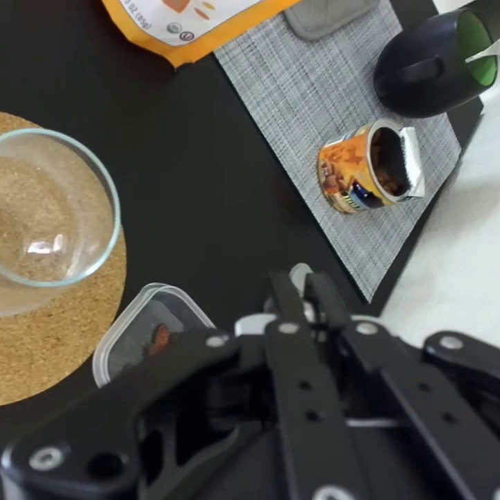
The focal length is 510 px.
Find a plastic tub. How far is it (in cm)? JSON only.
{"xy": [171, 309], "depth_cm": 37.3}
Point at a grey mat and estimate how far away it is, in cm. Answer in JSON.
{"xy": [296, 90], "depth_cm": 51.8}
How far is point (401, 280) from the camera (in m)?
0.596
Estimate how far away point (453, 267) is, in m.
0.560
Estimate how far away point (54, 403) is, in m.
0.332
